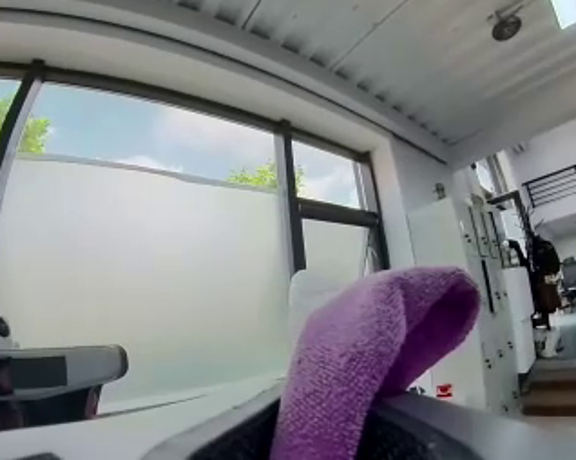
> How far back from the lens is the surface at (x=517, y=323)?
1.84 m
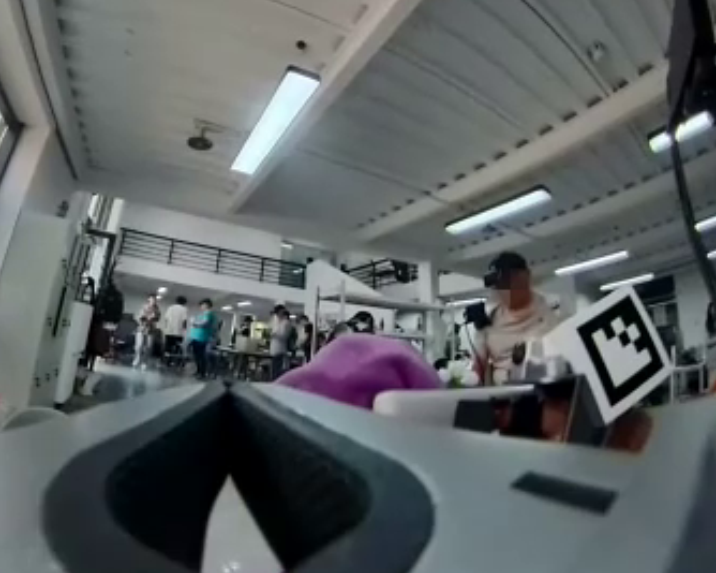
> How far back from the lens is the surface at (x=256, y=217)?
3.84 m
